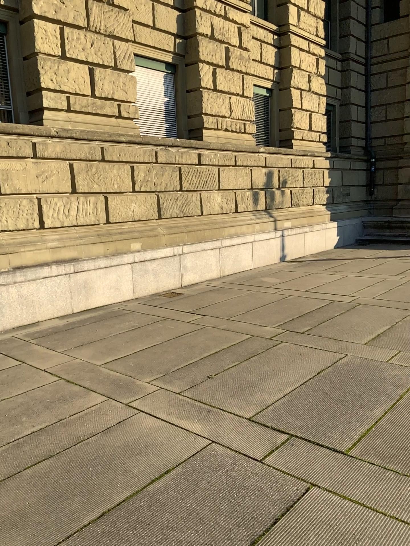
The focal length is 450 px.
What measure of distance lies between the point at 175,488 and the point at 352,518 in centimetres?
95

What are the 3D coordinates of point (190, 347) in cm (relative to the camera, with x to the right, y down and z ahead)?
(-15, 89, 500)

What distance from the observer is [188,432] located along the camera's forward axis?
3.16 meters

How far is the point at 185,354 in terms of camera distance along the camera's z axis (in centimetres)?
480

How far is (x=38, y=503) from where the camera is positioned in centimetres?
249

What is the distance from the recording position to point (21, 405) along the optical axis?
3.70 meters

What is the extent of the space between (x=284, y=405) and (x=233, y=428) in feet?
1.74

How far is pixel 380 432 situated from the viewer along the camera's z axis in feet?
9.43

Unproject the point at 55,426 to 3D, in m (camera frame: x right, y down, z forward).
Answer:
(-1.09, 1.18, 3.34)

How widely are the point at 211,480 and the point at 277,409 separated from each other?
3.26 ft

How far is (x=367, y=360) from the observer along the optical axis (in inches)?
170

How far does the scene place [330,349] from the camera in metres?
4.67

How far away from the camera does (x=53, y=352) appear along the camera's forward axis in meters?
4.94

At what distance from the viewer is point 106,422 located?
133 inches

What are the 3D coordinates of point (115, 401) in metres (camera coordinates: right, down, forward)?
(-0.73, 1.10, 3.74)

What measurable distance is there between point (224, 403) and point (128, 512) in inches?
53.5
